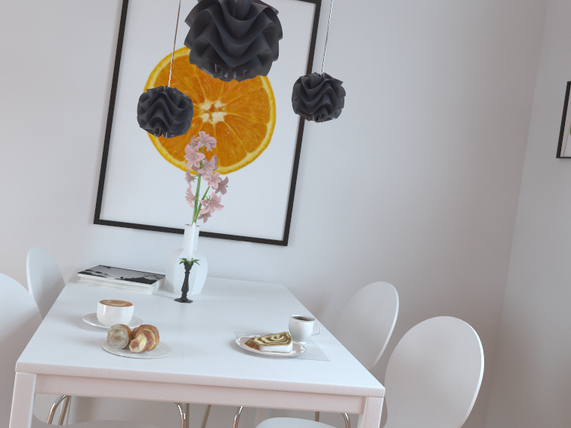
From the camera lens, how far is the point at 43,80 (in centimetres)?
261

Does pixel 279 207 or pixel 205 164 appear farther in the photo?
pixel 279 207

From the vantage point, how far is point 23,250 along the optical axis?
8.72ft

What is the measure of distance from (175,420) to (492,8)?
2254mm

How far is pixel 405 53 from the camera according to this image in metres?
2.89

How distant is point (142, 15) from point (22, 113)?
61cm

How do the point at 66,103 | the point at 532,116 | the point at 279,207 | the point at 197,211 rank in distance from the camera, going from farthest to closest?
the point at 532,116
the point at 279,207
the point at 66,103
the point at 197,211

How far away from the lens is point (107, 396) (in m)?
1.49

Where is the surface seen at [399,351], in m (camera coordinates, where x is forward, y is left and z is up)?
(2.24, -0.38, -0.45)

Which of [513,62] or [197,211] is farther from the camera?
[513,62]

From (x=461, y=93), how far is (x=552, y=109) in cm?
39

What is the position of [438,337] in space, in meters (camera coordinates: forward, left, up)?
(2.13, -0.48, -0.39)

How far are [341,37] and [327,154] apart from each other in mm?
503

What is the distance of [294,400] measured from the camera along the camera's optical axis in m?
1.57

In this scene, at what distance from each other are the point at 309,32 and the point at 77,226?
1245mm

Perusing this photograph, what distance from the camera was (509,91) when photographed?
300 centimetres

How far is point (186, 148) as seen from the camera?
2.37 meters

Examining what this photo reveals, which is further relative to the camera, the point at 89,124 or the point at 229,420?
the point at 229,420

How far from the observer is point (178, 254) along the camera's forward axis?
7.74ft

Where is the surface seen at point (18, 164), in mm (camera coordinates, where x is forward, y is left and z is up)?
(2622, 1047, 196)

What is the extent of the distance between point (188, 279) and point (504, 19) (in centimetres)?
185

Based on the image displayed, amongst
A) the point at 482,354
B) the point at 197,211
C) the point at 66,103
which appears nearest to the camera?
the point at 482,354

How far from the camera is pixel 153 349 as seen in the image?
5.42 ft
